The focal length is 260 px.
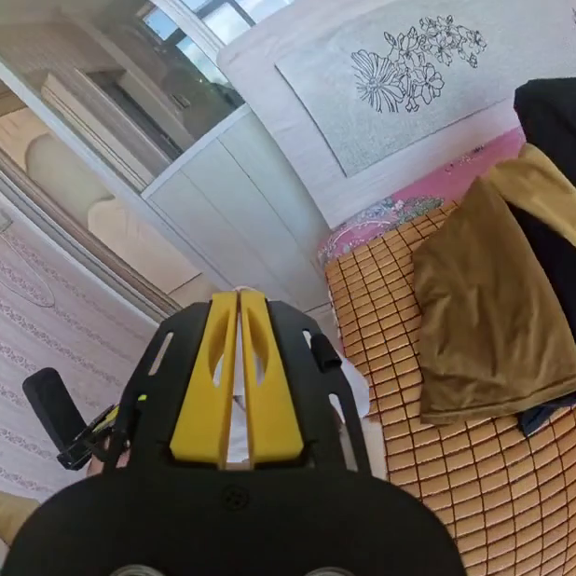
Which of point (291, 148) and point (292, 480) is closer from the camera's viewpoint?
point (292, 480)

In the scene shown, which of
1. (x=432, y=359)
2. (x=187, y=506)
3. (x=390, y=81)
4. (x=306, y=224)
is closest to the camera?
(x=187, y=506)

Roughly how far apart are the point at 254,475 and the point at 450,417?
35.8cm

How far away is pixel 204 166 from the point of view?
0.716 m

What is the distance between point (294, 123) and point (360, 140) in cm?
16.0

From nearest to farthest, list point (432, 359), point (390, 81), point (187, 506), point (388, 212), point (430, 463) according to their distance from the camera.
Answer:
point (187, 506)
point (430, 463)
point (432, 359)
point (390, 81)
point (388, 212)

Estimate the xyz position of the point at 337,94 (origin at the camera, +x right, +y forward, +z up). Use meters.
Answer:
(0.127, 0.488, 0.419)

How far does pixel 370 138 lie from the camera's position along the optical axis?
56.1 centimetres

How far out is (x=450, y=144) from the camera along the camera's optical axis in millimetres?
567

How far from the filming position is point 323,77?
0.459m

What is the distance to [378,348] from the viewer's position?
1.426 ft

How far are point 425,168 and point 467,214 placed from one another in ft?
1.028

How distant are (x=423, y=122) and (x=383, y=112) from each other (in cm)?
11.1

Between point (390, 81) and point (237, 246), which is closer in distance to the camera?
point (390, 81)

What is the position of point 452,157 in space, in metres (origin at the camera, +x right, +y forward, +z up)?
(0.454, 0.591, 0.339)

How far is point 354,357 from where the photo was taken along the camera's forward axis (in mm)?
452

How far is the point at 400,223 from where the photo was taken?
590 mm

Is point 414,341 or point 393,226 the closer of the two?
point 414,341

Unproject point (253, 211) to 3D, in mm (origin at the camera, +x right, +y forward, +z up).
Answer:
(-109, 827, 250)

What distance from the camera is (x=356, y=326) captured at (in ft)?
1.606

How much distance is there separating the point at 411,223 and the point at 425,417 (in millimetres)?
417

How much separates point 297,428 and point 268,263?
3.066 ft

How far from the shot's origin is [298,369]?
0.258 feet
